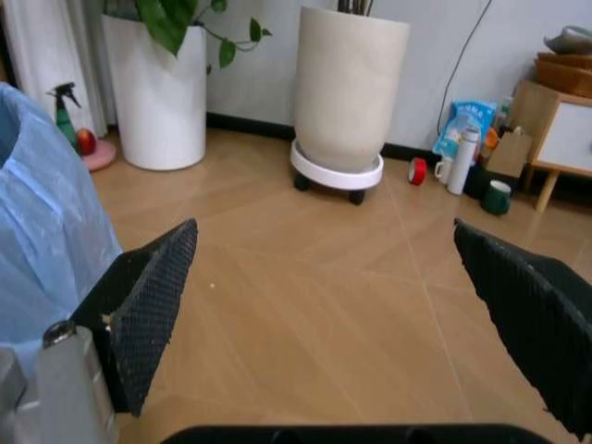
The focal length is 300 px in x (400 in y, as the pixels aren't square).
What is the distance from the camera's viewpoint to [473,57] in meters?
1.45

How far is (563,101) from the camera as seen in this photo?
1191 mm

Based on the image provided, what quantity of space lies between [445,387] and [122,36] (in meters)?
1.27

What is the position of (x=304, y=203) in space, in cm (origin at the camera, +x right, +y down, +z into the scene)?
(4.7, -6.0, 118.2)

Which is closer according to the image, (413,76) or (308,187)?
(308,187)

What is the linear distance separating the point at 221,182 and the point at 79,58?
0.68 meters

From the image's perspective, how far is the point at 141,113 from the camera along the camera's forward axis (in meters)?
1.14

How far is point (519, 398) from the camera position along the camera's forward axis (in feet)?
2.21

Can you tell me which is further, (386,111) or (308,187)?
(308,187)

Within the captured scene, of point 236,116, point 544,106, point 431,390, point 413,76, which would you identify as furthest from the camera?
point 236,116

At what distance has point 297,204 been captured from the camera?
1167 millimetres

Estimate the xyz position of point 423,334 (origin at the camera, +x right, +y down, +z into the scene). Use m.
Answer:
(0.337, 0.214, 0.772)

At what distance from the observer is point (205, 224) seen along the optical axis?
3.284 ft

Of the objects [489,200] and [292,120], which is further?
[292,120]

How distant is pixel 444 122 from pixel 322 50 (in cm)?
88.1

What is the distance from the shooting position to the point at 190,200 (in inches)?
43.18

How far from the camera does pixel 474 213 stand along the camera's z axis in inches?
50.74

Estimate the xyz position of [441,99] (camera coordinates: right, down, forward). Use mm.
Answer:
(763, -480, 1526)

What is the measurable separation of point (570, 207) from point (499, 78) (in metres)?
0.58

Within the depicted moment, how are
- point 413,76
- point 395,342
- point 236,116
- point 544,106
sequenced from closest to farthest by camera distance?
point 395,342 < point 544,106 < point 413,76 < point 236,116

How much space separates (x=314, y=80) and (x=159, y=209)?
2.109 ft

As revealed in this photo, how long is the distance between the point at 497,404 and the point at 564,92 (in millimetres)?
1143

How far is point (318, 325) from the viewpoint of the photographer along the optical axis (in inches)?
29.70
